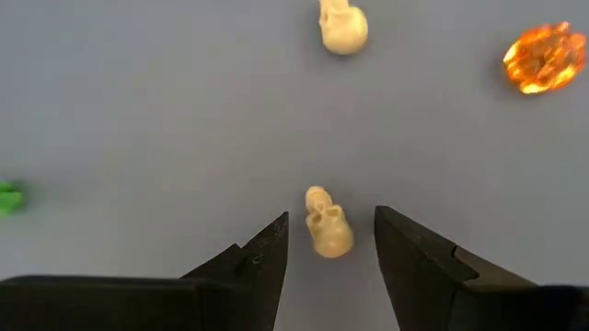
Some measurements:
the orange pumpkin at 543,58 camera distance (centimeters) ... 9.9
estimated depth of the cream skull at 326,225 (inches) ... 3.9
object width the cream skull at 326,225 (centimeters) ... 1.3
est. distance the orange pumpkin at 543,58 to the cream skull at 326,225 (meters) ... 0.092
